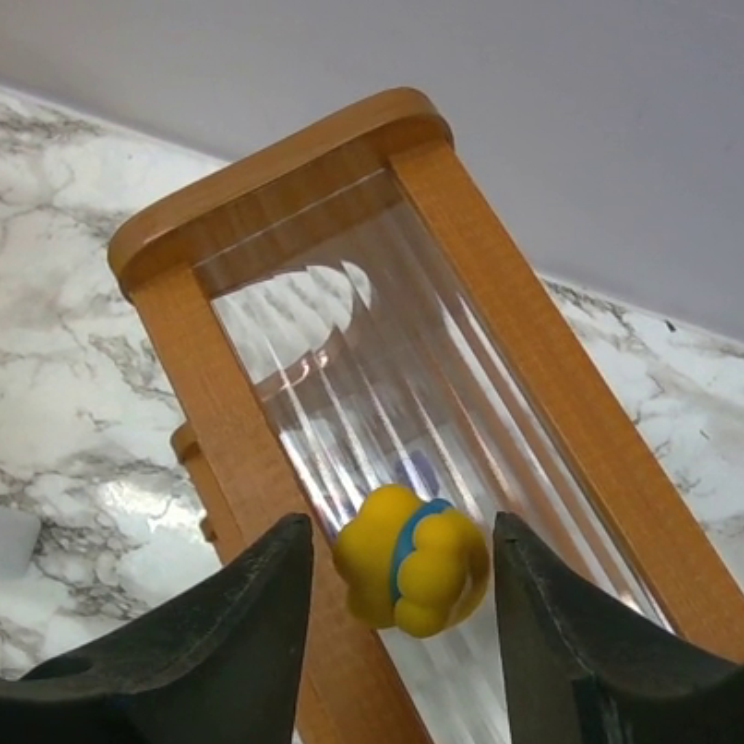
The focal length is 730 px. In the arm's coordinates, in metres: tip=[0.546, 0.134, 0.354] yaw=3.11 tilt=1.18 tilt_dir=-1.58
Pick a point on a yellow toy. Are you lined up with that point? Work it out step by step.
Yellow toy: pixel (412, 556)
Going straight down, the gripper lands at: (401, 527)
Error right in the image ~ 0.002 m
Error up in the image ~ -0.007 m
Image right, in the arm's axes = (cos(yaw), sin(yaw)) = (cos(3.11), sin(3.11)) = (-1.000, 0.032)
Image up, in the arm's axes = (-sin(yaw), cos(yaw)) = (-0.032, -1.000)
Move = error right * image right + error up * image up = 0.002 * (-1.000, 0.032) + (-0.007) * (-0.032, -1.000) = (-0.002, 0.007) m
Target = tip + move = (0.546, 0.134) + (-0.002, 0.007) = (0.544, 0.141) m
Length of the move = sqrt((-0.002)**2 + 0.007**2) = 0.007 m
Lined up (within 0.02 m)? 0.007 < 0.02, so yes
